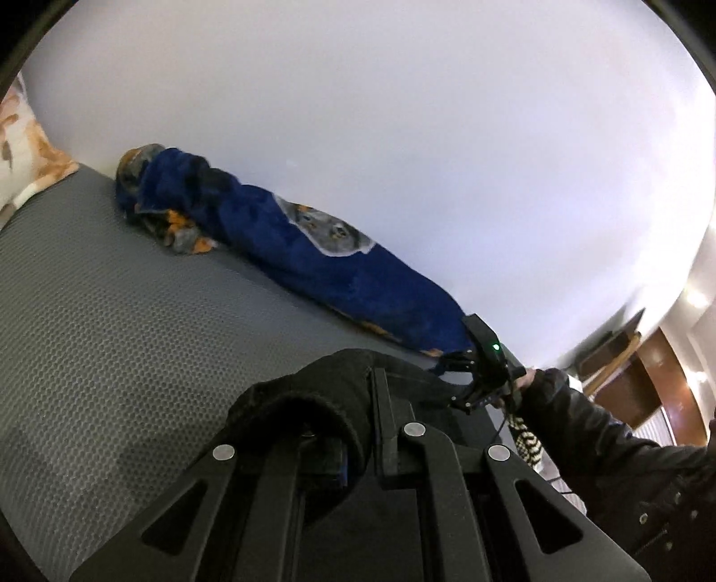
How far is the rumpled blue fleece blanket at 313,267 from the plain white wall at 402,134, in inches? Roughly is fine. It's about 9 inches.
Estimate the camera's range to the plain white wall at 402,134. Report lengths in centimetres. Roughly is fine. Estimated at 34 centimetres.
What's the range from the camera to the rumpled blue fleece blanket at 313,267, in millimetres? I'd say 332 millimetres.
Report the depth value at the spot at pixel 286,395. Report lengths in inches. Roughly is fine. I'd say 3 inches.
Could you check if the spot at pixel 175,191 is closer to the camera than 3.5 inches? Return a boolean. false
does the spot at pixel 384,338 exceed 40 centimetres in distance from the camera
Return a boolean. true
